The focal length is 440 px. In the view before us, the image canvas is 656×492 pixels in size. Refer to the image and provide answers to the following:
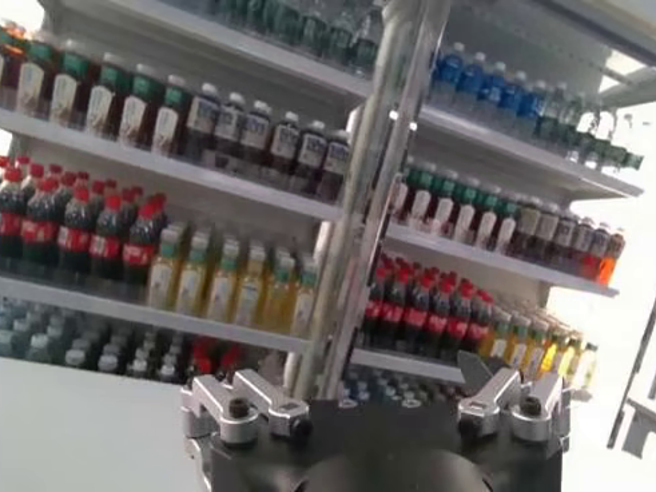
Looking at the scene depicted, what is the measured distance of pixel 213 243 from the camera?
1197mm

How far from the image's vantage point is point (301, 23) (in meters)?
1.12

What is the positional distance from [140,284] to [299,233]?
54.7cm

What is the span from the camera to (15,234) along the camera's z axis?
3.208ft

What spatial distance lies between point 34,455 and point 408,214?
1.00 m

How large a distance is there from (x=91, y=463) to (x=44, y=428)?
7.1 centimetres

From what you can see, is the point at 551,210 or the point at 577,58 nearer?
the point at 551,210

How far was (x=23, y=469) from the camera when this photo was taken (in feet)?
1.28

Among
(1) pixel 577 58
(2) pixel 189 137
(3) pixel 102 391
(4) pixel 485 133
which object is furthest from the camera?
(1) pixel 577 58

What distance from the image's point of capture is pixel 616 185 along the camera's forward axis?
1.37 meters

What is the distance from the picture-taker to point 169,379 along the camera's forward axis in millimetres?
1078

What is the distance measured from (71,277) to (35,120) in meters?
0.35

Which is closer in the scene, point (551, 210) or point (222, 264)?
point (222, 264)

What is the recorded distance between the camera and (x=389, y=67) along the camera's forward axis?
113.4 centimetres

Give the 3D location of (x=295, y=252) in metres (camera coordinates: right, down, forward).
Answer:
(-0.089, 0.017, 1.248)

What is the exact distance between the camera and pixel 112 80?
3.323ft

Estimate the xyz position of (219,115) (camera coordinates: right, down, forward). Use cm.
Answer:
(-26.2, -31.5, 107.8)

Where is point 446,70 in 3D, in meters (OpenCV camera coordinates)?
(0.339, -0.499, 1.235)

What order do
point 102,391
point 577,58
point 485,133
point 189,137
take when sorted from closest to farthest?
point 102,391
point 189,137
point 485,133
point 577,58

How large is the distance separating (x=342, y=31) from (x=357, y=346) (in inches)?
32.59

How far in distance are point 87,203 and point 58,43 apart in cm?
35.3

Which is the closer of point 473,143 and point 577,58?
point 473,143

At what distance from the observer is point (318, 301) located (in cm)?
114.6
